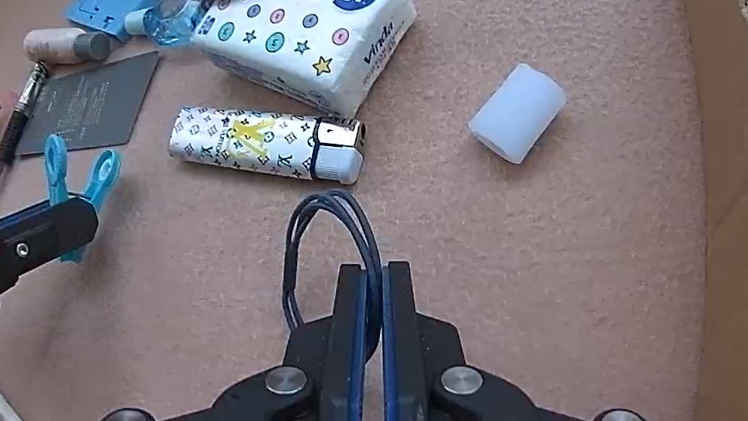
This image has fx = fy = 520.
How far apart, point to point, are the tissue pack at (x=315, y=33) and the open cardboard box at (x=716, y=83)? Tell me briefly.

Straight line: 133mm.

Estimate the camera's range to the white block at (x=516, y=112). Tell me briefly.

162mm from the camera.

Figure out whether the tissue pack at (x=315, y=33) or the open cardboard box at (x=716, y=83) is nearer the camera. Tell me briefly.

The open cardboard box, I think.

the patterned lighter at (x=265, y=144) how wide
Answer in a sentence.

That'd be about 23mm.

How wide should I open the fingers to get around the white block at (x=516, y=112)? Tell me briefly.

Maybe 21mm.

